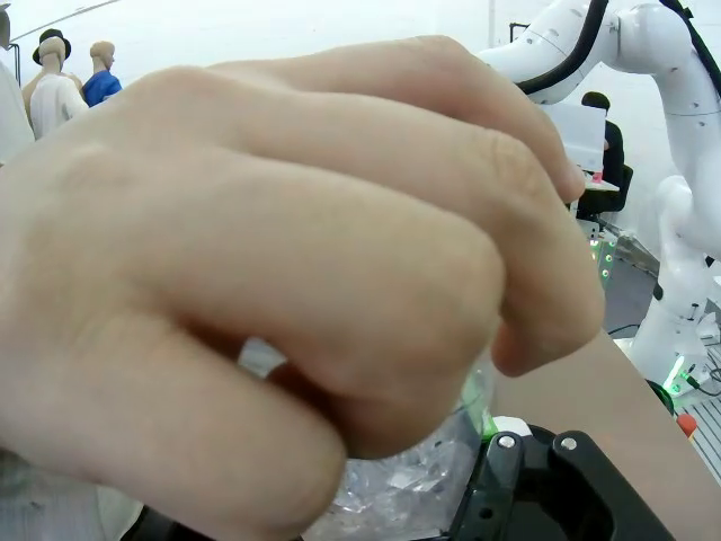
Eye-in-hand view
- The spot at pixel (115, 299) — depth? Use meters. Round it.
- Approx. 0.06 m.
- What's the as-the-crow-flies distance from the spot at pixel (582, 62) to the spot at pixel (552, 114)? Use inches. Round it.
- Approx. 77 in.
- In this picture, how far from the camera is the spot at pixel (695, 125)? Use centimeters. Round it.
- Approx. 43 cm.
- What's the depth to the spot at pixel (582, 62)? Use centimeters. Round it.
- Approx. 38 cm.
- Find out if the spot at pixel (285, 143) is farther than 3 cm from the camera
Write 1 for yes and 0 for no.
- 1
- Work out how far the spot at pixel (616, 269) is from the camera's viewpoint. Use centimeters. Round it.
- Approx. 312 cm.
